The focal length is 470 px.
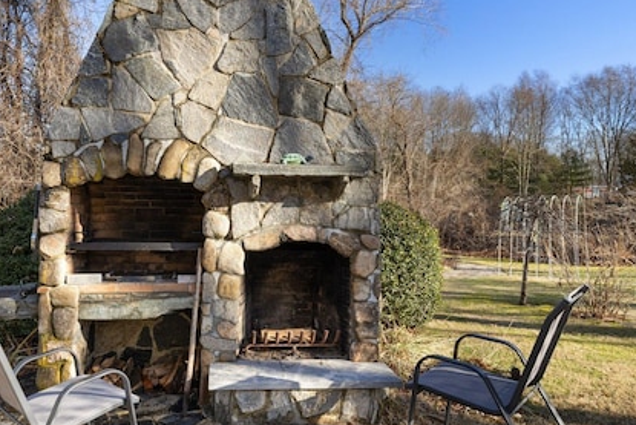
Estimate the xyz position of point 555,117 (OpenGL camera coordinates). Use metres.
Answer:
(10.44, 4.32, -22.57)

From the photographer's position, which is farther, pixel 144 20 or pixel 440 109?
pixel 440 109

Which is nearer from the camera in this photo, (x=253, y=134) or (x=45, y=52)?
(x=253, y=134)

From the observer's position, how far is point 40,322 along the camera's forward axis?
3.14 meters

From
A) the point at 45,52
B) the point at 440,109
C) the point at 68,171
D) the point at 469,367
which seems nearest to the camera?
the point at 469,367

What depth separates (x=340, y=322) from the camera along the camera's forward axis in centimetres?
403

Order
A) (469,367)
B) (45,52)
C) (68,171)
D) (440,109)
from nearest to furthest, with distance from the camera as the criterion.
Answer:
(469,367) < (68,171) < (45,52) < (440,109)

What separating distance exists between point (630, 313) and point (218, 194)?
634 cm

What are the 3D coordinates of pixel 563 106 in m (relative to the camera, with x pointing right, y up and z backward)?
(10.90, 4.85, -22.83)

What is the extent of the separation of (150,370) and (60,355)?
0.78 metres

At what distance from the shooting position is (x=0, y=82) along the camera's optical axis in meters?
7.10

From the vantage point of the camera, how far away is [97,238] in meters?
3.88

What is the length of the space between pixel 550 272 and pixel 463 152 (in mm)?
10128

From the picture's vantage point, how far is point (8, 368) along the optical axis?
1.90 meters

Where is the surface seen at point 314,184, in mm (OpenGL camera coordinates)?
(-40, 209, -3489)

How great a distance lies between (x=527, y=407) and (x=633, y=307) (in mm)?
4889

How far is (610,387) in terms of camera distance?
4.15m

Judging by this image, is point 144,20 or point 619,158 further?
point 619,158

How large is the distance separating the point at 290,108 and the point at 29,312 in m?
2.45

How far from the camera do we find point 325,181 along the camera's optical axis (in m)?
3.48

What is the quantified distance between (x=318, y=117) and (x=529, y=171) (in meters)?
19.2

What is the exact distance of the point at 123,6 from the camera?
325 centimetres

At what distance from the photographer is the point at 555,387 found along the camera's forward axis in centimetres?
410
